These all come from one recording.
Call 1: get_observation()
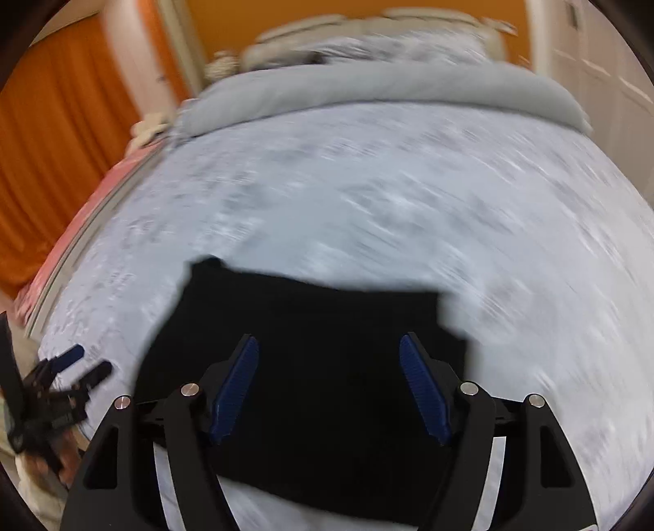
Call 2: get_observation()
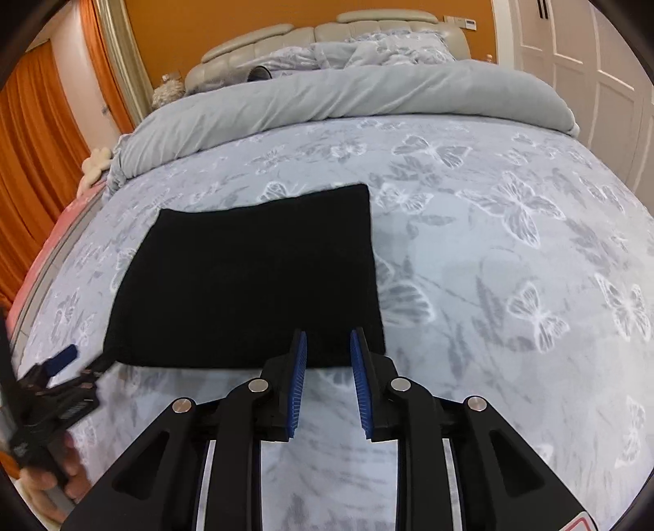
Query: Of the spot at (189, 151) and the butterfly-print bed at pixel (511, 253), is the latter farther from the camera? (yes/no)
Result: no
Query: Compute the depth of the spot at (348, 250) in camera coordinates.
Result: Approximately 188 mm.
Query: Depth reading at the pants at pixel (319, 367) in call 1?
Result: 198 mm, roughly.
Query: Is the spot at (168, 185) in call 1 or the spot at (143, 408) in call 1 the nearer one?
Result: I'd say the spot at (143, 408) in call 1.
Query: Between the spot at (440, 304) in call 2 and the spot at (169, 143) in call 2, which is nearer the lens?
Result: The spot at (440, 304) in call 2.
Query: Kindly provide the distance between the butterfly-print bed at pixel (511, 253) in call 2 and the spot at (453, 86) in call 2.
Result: Around 530 mm, point to point.
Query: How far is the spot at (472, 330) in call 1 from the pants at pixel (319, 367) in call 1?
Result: About 146 mm.
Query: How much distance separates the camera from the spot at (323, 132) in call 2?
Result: 523 mm.
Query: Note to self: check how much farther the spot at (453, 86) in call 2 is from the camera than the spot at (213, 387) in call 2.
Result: 264 mm.
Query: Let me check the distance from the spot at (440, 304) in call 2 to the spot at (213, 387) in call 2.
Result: They're about 209 mm apart.
